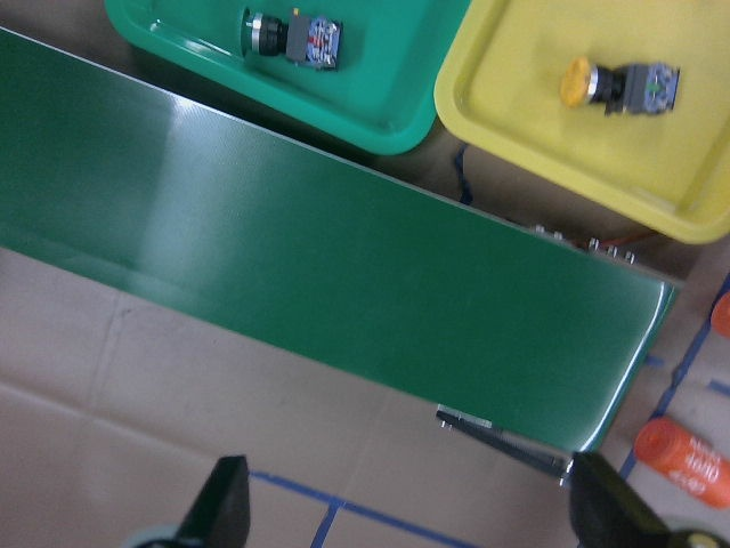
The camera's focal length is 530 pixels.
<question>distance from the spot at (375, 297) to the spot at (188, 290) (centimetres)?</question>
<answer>about 13.8 cm</answer>
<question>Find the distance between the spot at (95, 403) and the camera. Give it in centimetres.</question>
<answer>about 48.9 cm</answer>
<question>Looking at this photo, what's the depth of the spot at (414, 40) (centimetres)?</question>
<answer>about 41.5 cm</answer>
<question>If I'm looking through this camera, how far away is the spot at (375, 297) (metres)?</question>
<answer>about 0.388 m</answer>
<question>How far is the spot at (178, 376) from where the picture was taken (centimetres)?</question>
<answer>about 48.1 cm</answer>
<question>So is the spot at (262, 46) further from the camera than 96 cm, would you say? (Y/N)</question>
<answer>N</answer>
